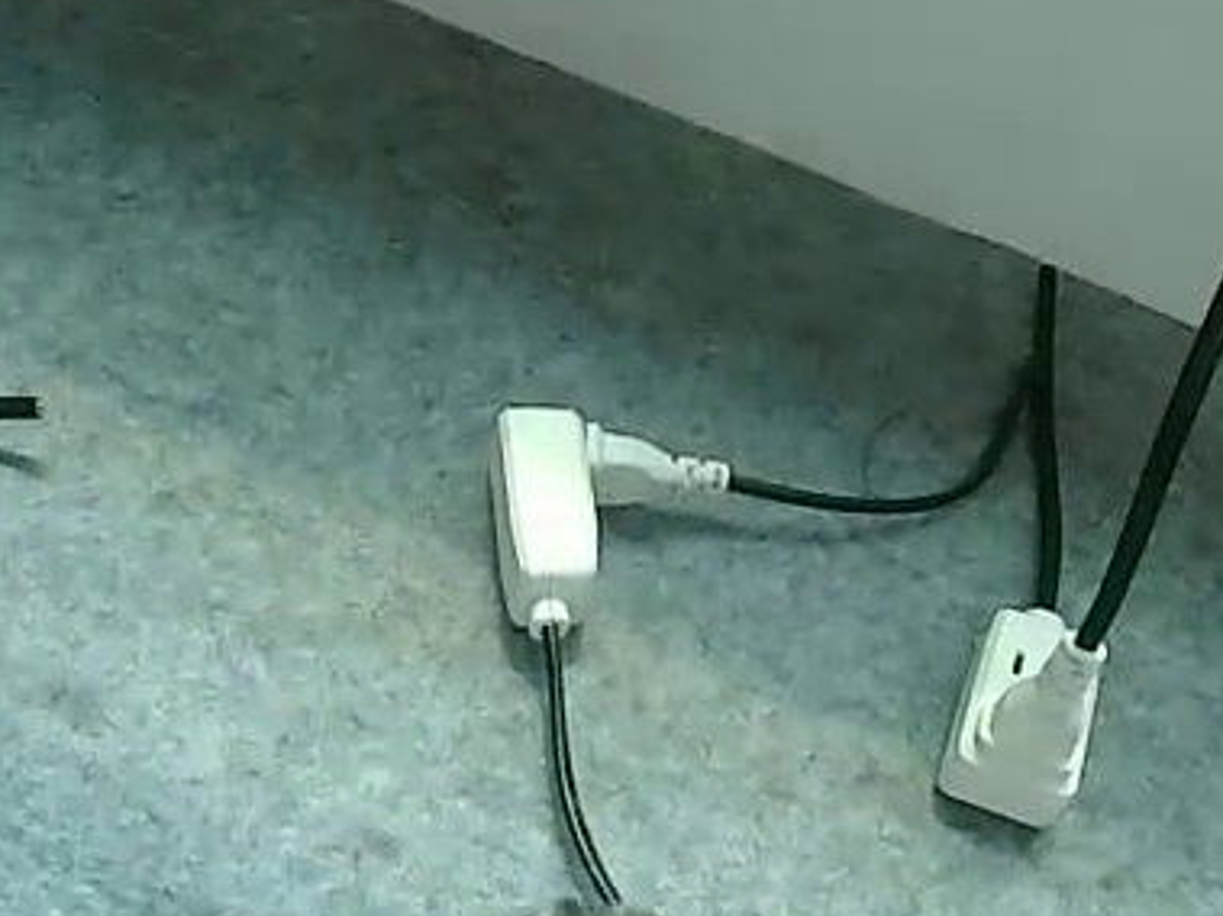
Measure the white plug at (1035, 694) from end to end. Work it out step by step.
Real size ≈ 5.1 cm
Edge pixels: (996, 815), (1061, 619)
Apparent size = √((1061 - 996)² + (815 - 619)²) = 206 px
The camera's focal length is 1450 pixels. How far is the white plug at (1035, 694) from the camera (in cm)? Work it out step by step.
Depth = focal length × real size / apparent size = 1450 × 5.1 / 206 = 35.9 cm
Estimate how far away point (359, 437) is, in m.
0.397
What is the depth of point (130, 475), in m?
0.379
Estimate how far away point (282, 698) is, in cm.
34.8
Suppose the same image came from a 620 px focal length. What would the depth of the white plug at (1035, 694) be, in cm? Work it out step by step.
Depth = focal length × real size / apparent size = 620 × 5.1 / 206 = 15.3 cm
